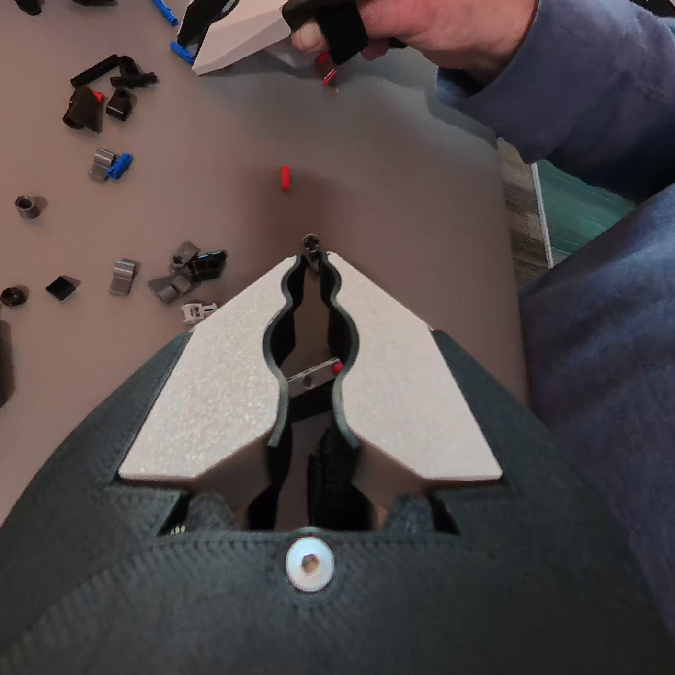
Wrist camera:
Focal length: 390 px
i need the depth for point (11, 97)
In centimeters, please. 16.2 cm
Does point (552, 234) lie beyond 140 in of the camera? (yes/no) no
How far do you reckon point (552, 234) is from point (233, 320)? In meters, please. 2.384 m
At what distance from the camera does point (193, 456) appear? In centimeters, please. 6.7 cm
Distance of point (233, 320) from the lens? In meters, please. 0.097 m
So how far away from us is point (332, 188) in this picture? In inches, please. 9.3 in
